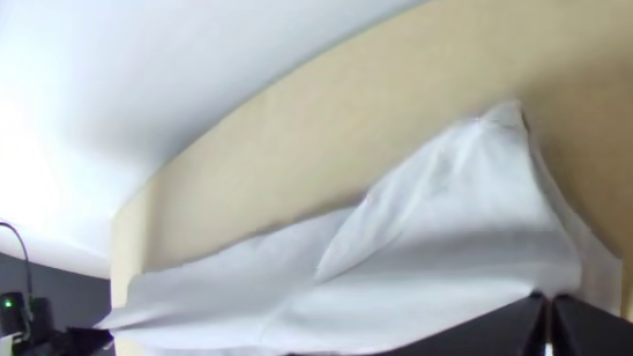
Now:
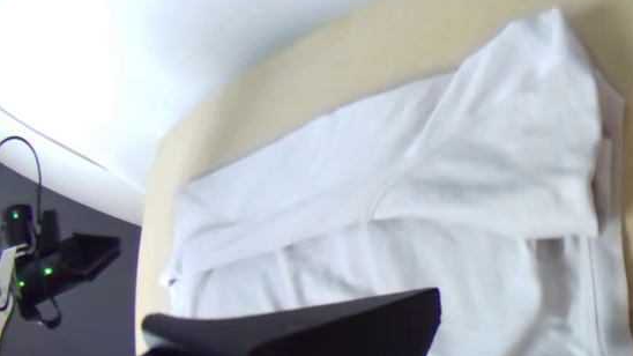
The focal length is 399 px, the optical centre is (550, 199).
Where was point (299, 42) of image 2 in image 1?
[216, 123]
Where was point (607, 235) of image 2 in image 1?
out of view
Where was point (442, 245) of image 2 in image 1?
out of view
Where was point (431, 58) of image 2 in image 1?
[356, 169]
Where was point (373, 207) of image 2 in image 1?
out of view
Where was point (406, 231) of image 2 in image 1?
out of view
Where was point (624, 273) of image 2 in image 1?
out of view
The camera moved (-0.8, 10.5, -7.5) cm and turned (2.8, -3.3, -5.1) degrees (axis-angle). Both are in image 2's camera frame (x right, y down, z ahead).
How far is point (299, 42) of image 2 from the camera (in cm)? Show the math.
Match in image 1: (216, 123)
Lens distortion: too large to triangulate
Depth by eye ≈ 40.1 cm
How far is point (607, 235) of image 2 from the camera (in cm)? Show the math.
Match in image 1: out of view, so can't triangulate
Depth by eye ≈ 23.6 cm
